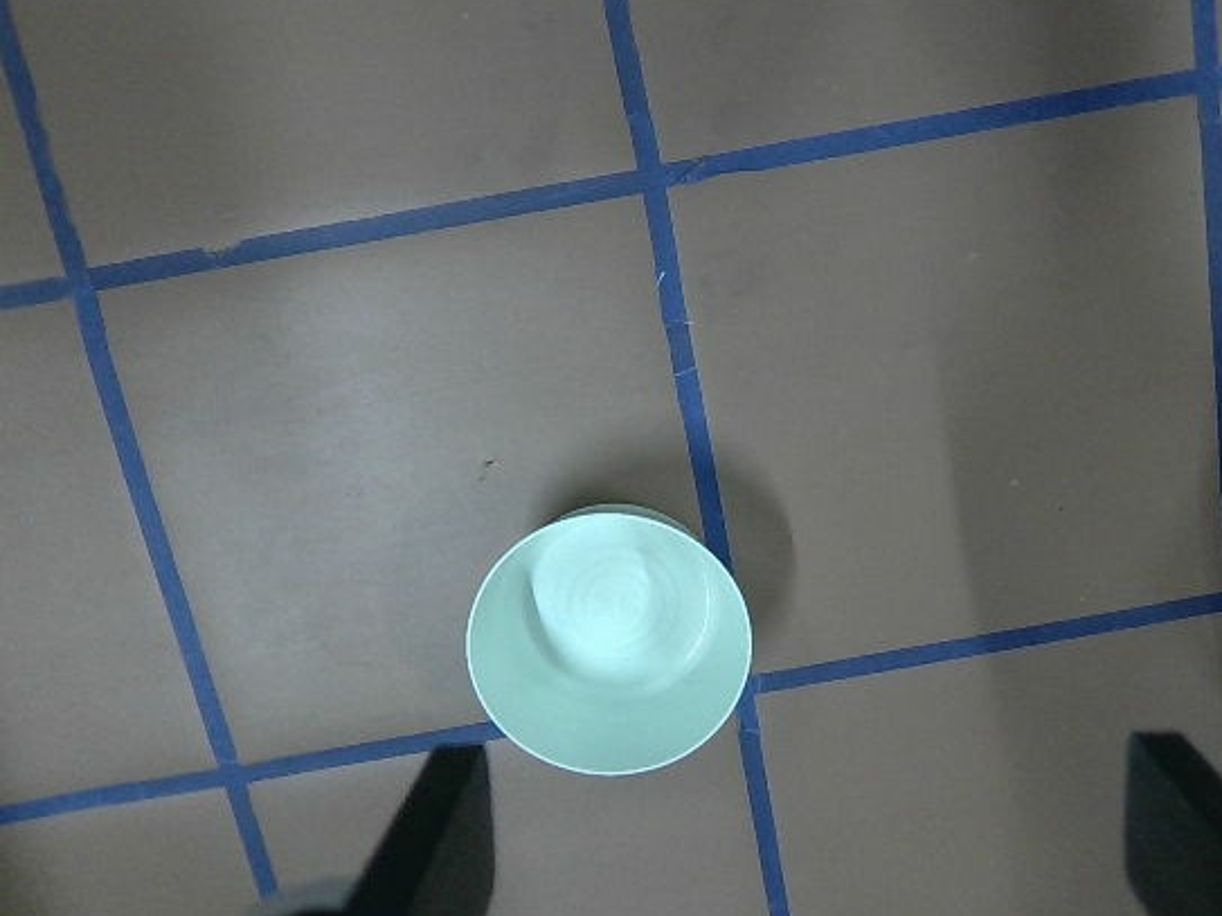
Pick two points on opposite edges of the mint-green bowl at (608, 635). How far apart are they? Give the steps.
Real size ≈ 11.7 cm
Edges: (513, 547), (707, 742)
Size in pixels = sqrt((707 - 513)^2 + (742 - 547)^2) = 275 px
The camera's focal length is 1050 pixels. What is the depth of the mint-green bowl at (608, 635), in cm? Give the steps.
Distance from the camera = focal length * real size / size in pixels = 1050 * 11.7 / 275 = 44.7 cm
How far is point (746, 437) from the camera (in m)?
0.46
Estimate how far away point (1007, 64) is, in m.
0.43
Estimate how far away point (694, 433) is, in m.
0.46
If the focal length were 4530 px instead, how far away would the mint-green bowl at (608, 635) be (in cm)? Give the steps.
Distance from the camera = focal length * real size / size in pixels = 4530 * 11.7 / 275 = 192.7 cm
